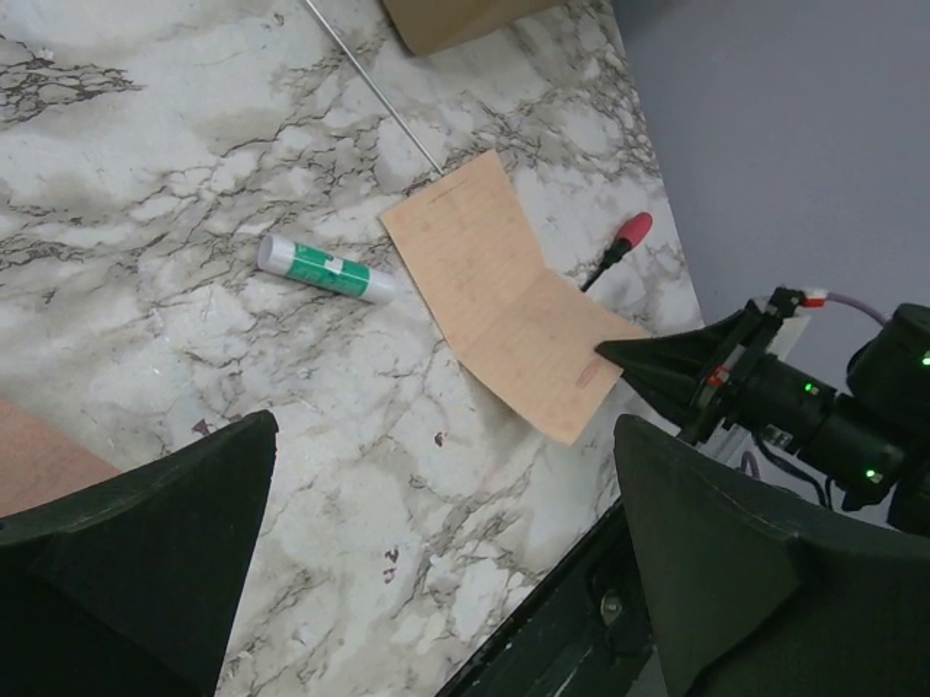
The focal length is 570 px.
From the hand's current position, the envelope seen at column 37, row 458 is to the left.
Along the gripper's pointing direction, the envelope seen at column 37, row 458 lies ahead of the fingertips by 3.1 centimeters.
